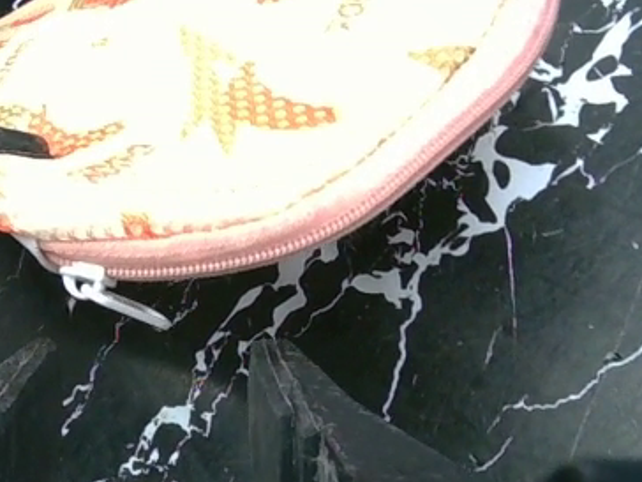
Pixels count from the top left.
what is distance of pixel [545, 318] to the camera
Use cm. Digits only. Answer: 22.7
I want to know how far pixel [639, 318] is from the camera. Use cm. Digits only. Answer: 21.8
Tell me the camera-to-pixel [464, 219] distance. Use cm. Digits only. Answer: 24.7
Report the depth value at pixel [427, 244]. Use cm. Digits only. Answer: 24.9
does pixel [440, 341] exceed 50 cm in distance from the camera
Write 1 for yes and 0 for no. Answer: 0
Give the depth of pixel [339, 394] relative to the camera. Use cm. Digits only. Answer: 11.2
